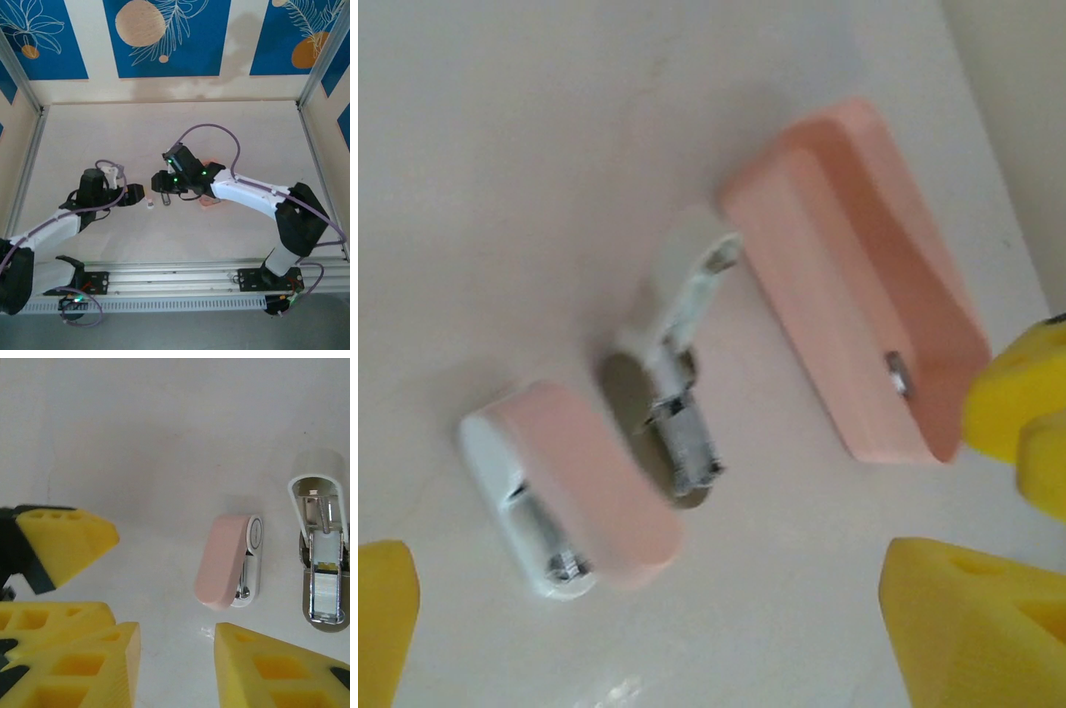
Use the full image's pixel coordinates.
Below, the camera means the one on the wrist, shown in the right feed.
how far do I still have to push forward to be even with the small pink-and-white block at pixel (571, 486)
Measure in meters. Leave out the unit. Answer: 0.054
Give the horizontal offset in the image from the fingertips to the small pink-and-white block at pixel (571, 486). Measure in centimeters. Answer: left by 2.0
